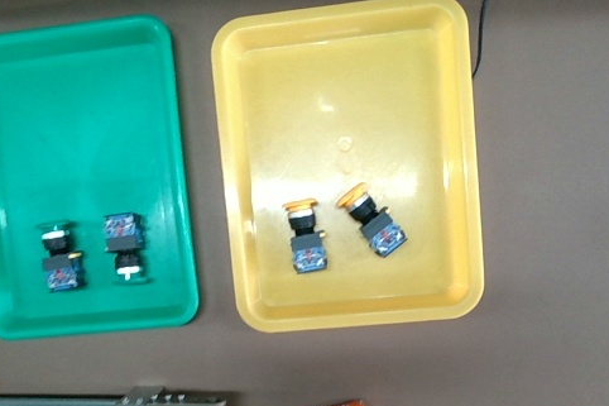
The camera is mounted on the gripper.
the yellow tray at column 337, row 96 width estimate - 26.6 cm
